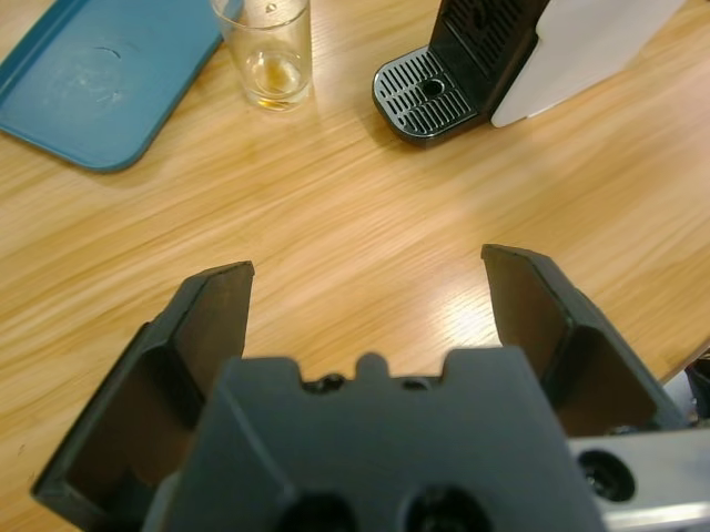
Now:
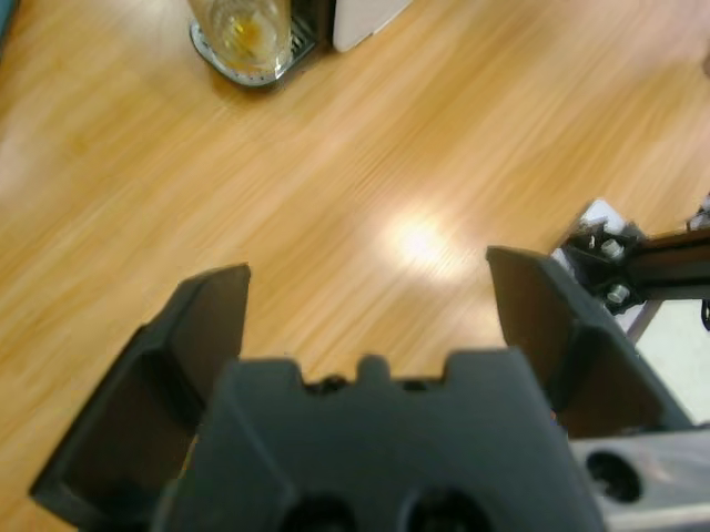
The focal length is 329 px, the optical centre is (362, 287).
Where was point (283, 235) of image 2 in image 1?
[398, 274]
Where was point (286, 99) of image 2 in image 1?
[434, 155]
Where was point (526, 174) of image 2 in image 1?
[656, 280]
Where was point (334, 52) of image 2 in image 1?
[489, 125]
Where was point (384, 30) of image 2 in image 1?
[538, 116]
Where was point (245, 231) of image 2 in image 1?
[365, 260]
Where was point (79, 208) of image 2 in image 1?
[232, 203]
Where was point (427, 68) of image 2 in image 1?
[572, 157]
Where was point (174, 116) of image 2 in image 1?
[334, 148]
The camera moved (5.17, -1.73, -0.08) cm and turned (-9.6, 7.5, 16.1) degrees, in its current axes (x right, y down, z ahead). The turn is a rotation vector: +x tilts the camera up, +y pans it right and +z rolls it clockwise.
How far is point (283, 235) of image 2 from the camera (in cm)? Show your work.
In image 1: (398, 274)
Lens distortion: small
Without the rotation = (398, 274) rotated by (9.6, -7.5, -16.1) degrees = (343, 215)
Parallax in x = 343 − 283 = 60 px
Pixels from centre = 343 − 362 = -19 px
Depth = (focal length × move right − pixels from centre × move ahead) / parallax = (329 × 5.17 − (-19) × (-0.08)) / 60 = (1700.93 − 1.52) / 60 = 1699.41 / 60 = 28.3 cm
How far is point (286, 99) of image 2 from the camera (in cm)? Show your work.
In image 1: (434, 155)
Lens distortion: small
Without the rotation = (434, 155) rotated by (9.6, -7.5, -16.1) degrees = (345, 78)
Parallax in x = 345 − 286 = 59 px
Pixels from centre = 345 − 362 = -17 px
Depth = (focal length × move right − pixels from centre × move ahead) / parallax = (329 × 5.17 − (-17) × (-0.08)) / 59 = (1700.93 − 1.36) / 59 = 1699.57 / 59 = 28.8 cm
